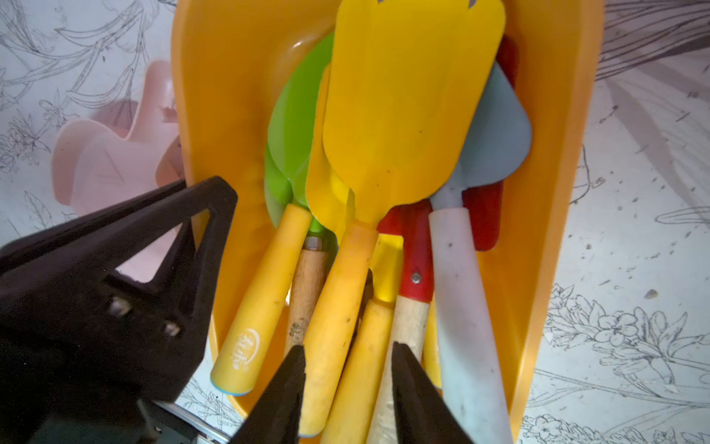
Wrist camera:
> Is the yellow-bladed shovel at [408, 108] to the gripper's left or to its right?
right
> To aim at the pink plastic scoop at [108, 161], where should the TCP go, across and up or down?
left by 213 mm / up by 32 mm
> Would the yellow-bladed shovel at [408, 108] remain out ahead of the end effector after it moves 20 mm forward? Return a boolean.
true
